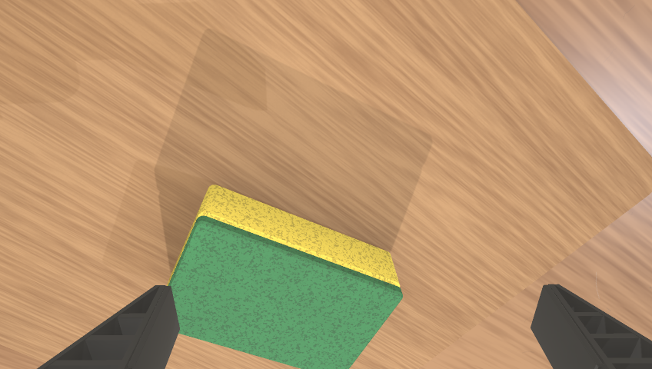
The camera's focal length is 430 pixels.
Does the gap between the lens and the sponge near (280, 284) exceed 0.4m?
no

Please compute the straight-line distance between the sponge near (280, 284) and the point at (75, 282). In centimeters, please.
approx. 12.0cm

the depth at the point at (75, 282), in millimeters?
approx. 234mm

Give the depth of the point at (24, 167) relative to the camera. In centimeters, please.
approx. 20.1cm

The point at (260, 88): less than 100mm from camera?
no

